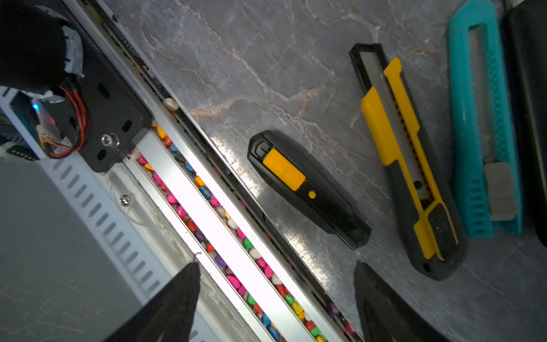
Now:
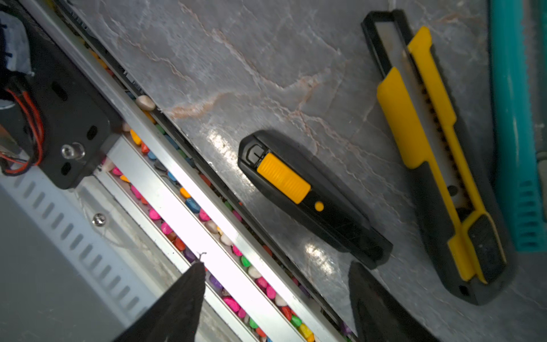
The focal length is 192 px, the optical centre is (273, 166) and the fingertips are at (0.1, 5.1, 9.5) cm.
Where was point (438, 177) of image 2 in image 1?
[406, 173]
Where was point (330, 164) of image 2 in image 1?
[322, 161]
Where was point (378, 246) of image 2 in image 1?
[359, 230]
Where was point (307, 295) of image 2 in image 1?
[300, 278]
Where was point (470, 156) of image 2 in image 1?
[431, 157]
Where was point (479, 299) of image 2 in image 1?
[439, 275]
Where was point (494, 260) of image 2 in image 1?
[448, 241]
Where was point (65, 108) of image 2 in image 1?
[107, 104]
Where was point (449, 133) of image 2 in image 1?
[415, 139]
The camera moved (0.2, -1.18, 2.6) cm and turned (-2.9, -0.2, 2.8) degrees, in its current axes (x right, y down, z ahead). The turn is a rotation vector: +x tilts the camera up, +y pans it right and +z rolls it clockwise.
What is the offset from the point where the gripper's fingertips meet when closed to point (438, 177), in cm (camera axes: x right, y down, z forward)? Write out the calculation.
Same point in image 1: (406, 173)
Lens distortion: small
With the camera's turn undone = (406, 173) rotated by (2.9, 0.2, -2.8) degrees = (407, 157)
Shift in x = 407 - 438 = -31 px
Pixels from centre = 407 - 273 = 134 px
Depth = (focal length * move right - pixels from centre * move ahead) / shift = (192 * 0.2 - 134 * 2.6) / (-31) = (38.4 - 348.4) / (-31) = -310 / (-31) = 10.0 cm
Right of the camera = (x - centre x) * depth / focal length = (438 - 273) * 10.0 / 192 = 8.6 cm
Down from the camera = (y - centre y) * depth / focal length = (177 - 166) * 10.0 / 192 = 0.6 cm
From the fingertips = (right, down, depth) - fingertips = (8.6, 0.6, 10.0) - (0.1, 5.1, 9.5) = (8.5, -4.5, 0.5) cm
Would the fingertips close on that exact spot? no
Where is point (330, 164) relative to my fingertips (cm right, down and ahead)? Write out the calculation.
Same point in image 1: (322, 161)
Lens distortion: small
With the camera's turn undone = (322, 161) rotated by (2.9, 0.2, -2.8) degrees = (322, 149)
Shift in y = 149 - 164 = -15 px
Pixels from centre = 149 - 166 = -17 px
Depth = (focal length * move down - pixels from centre * move ahead) / shift = (192 * (-1.18) - (-17) * 2.6) / (-15) = (-226.56 - (-44.2)) / (-15) = -182.36 / (-15) = 12.2 cm
Right of the camera = (x - centre x) * depth / focal length = (330 - 273) * 12.2 / 192 = 3.6 cm
Down from the camera = (y - centre y) * depth / focal length = (164 - 166) * 12.2 / 192 = -0.1 cm
From the fingertips = (right, down, depth) - fingertips = (3.6, -0.1, 12.2) - (0.1, 5.1, 9.5) = (3.5, -5.2, 2.7) cm
Would the fingertips close on that exact spot? no
